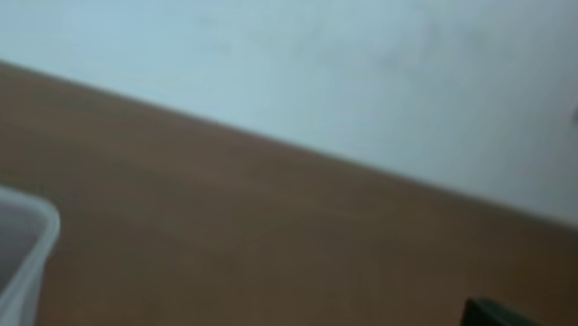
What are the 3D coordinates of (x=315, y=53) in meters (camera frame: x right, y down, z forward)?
(0.031, -0.133, 0.608)

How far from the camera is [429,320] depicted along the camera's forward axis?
1.439 ft

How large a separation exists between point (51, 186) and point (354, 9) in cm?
38.5

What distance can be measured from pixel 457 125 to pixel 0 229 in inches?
21.22

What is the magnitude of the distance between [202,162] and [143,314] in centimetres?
22.9

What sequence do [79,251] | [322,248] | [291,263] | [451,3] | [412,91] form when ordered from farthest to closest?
[412,91] > [451,3] > [322,248] > [291,263] > [79,251]

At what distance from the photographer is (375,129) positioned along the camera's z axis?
25.62 inches

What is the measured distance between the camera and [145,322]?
337 millimetres

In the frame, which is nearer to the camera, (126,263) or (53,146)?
(126,263)

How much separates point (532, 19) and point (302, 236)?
0.359 metres

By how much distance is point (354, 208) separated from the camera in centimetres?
56.3

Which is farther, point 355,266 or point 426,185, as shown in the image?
point 426,185

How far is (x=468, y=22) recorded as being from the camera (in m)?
0.591

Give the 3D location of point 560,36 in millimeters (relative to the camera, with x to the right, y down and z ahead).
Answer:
(299, -143, 597)

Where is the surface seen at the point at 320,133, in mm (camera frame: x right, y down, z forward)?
(38, -39, 654)

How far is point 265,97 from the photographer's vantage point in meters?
0.634

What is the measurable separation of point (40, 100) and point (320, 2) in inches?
13.78

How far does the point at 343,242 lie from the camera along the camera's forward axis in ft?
1.638

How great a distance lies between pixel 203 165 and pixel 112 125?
0.393 feet

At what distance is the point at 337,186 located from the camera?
59.5 centimetres

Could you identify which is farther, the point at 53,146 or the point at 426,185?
the point at 426,185

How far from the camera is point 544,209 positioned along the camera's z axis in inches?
27.41

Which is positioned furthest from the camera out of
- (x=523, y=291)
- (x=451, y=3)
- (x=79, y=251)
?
(x=451, y=3)
